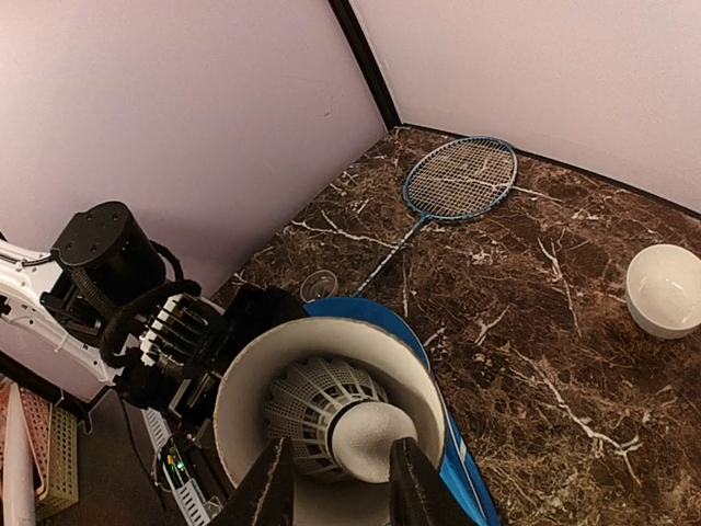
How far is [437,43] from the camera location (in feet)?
2.01

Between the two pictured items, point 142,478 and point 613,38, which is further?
point 142,478

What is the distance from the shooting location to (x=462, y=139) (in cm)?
71.2

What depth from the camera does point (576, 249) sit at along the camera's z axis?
0.46 m

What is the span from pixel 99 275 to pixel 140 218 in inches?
19.61

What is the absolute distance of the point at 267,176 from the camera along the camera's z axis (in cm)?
77.0

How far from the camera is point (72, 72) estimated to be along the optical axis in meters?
0.45

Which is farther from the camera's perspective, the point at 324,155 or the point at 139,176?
the point at 324,155

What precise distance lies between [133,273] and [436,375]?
0.37 m

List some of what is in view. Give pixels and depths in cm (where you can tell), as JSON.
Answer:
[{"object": "white shuttlecock", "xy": [329, 411], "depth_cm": 11.3}, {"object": "small white bowl", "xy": [664, 288], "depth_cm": 34.2}, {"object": "small clear round lid", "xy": [319, 286]}]

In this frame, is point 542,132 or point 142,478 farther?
point 542,132

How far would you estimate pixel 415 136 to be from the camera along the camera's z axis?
794 millimetres

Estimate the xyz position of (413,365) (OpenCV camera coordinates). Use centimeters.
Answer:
(2.2, 3.1, 10.9)

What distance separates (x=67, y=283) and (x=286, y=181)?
58.1 centimetres

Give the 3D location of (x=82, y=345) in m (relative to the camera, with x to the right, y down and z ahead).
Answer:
(-0.354, 0.112, 0.425)

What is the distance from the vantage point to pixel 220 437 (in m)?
0.10

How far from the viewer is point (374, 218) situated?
2.226ft

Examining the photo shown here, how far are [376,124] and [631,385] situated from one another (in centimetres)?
78.7
